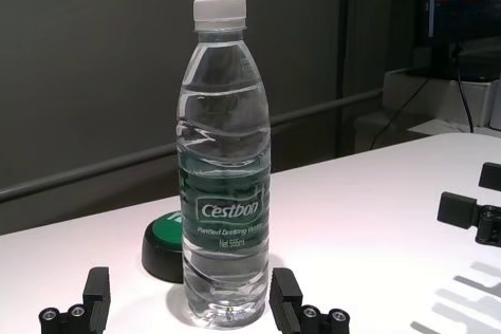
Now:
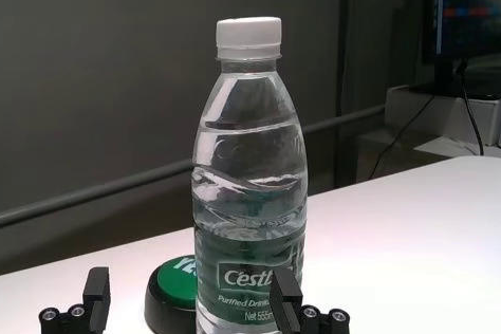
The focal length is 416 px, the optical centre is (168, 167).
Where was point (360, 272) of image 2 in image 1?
[334, 228]
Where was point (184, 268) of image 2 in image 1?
[175, 219]
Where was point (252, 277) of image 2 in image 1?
[223, 209]
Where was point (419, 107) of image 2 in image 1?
[414, 89]
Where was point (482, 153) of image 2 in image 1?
[471, 132]
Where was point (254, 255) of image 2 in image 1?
[225, 191]
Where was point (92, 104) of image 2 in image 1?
[98, 85]
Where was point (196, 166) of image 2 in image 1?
[178, 120]
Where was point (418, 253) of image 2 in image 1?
[388, 213]
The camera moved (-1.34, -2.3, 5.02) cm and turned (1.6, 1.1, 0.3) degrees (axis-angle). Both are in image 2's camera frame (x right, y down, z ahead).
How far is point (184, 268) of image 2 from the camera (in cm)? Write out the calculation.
In image 1: (175, 219)
Lens distortion: small
With the camera's turn undone = (175, 219) rotated by (-1.6, -1.1, -0.3) degrees = (167, 231)
Shift in y = 231 - 268 = -37 px
Pixels from centre = 231 - 167 = 64 px
Depth = (focal length * move down - pixels from centre * move ahead) / shift = (416 * (-2.3) - 64 * 5.02) / (-37) = (-956.8 - 321.28) / (-37) = -1278.08 / (-37) = 34.5 cm
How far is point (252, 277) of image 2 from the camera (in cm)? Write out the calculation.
In image 1: (223, 209)
Lens distortion: small
With the camera's turn undone = (223, 209) rotated by (-1.6, -1.1, -0.3) degrees = (215, 220)
Shift in y = 220 - 277 = -57 px
Pixels from centre = 220 - 167 = 53 px
Depth = (focal length * move down - pixels from centre * move ahead) / shift = (416 * (-2.3) - 53 * 5.02) / (-57) = (-956.8 - 266.06) / (-57) = -1222.86 / (-57) = 21.5 cm
